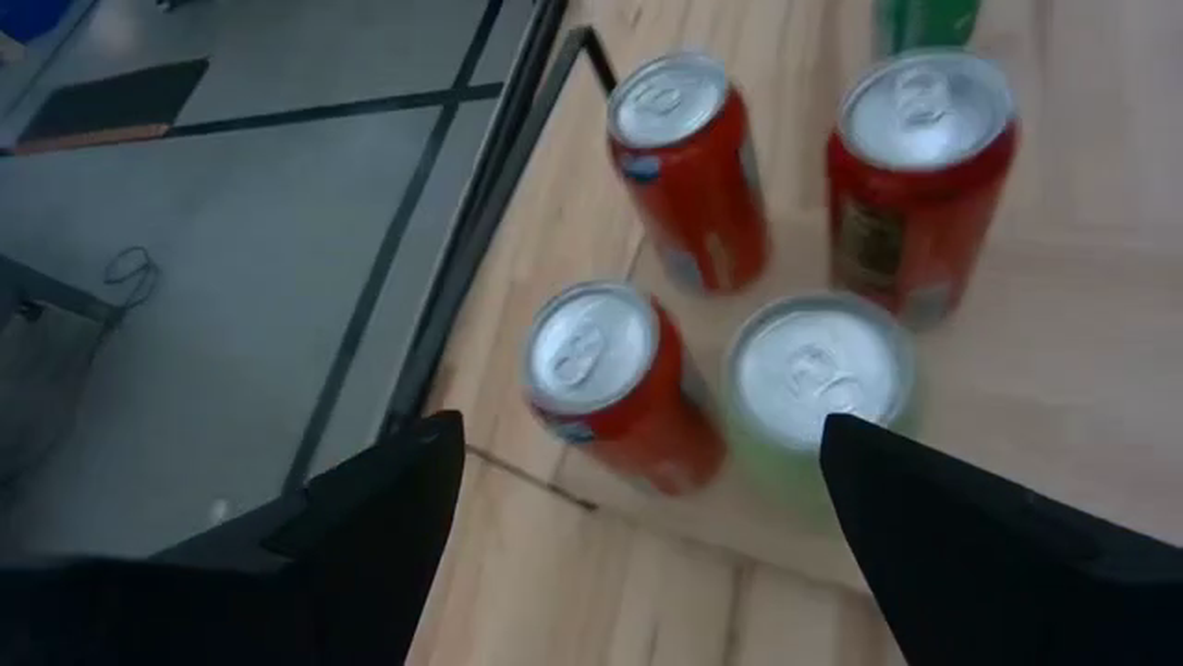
**With a gradient filter shading the upper part of the frame, which of the green can located at (921, 28) or the red can located at (679, 139) receives heavier shading? Format: JSON**
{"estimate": "the green can"}

**If a banner gradually covered the image from the bottom up, which of the green can located at (921, 28) or the red can located at (679, 139) would be hidden first? Format: JSON**
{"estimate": "the red can"}

**Imagine showing someone this image flipped left-to-right; which object would they see farther right, the green can located at (921, 28) or the red can located at (679, 139)? Format: JSON**
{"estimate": "the red can"}

**Pushing the red can located at (679, 139) over toward the green can located at (921, 28): right or left, camera view? Format: JSON**
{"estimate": "right"}

